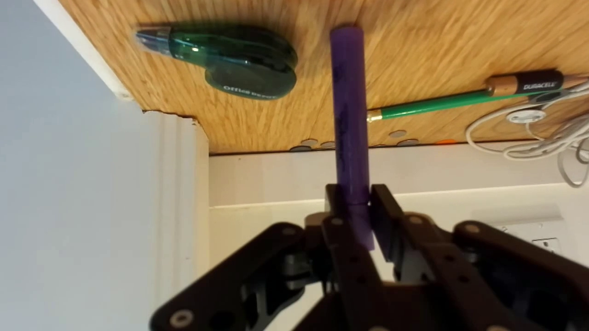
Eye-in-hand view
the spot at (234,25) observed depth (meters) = 0.172
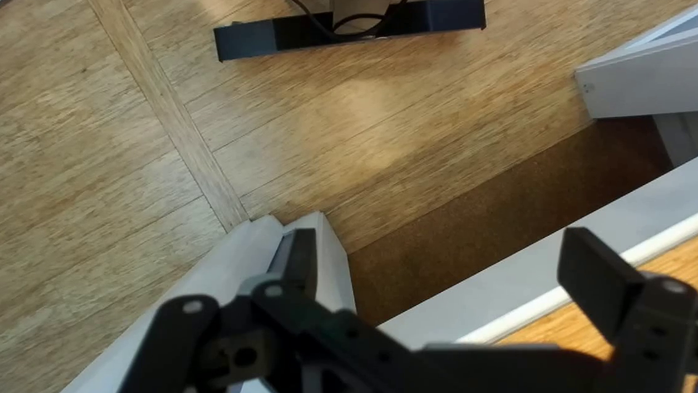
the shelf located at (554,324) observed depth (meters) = 0.488
